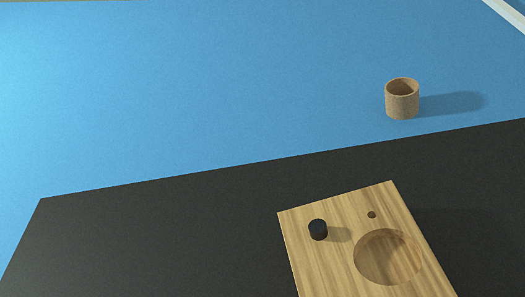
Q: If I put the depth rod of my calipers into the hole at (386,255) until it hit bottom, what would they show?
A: 1.1 cm
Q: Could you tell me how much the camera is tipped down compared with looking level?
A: 41 degrees
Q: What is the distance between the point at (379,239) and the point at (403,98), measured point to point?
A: 16.2 cm
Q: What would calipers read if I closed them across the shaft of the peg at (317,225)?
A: 1.3 cm
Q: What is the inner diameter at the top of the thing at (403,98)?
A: 2.9 cm
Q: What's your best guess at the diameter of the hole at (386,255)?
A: 4.4 cm
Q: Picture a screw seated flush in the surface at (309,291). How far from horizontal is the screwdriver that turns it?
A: 90 degrees
